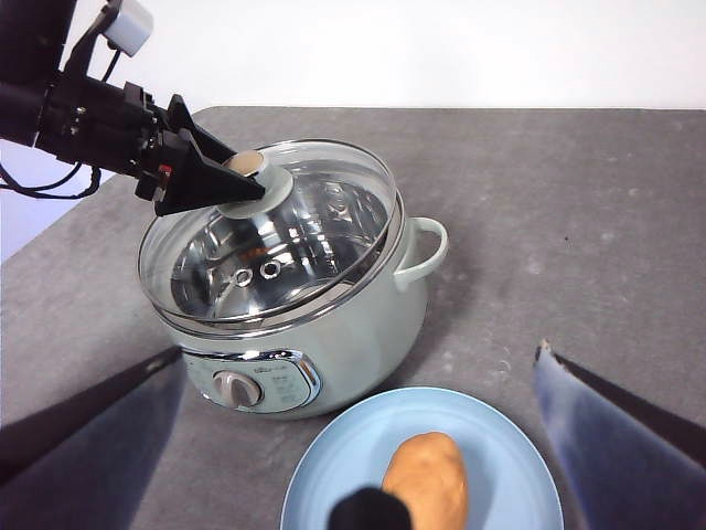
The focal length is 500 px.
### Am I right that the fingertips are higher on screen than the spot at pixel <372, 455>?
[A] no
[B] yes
[B] yes

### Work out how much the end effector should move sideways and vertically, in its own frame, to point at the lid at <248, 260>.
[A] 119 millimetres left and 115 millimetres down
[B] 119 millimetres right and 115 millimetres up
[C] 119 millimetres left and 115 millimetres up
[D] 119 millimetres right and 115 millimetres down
[A] 119 millimetres left and 115 millimetres down

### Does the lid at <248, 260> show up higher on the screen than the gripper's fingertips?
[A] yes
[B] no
[A] yes

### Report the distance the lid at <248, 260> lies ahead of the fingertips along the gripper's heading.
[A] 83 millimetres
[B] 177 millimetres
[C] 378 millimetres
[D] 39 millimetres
[C] 378 millimetres

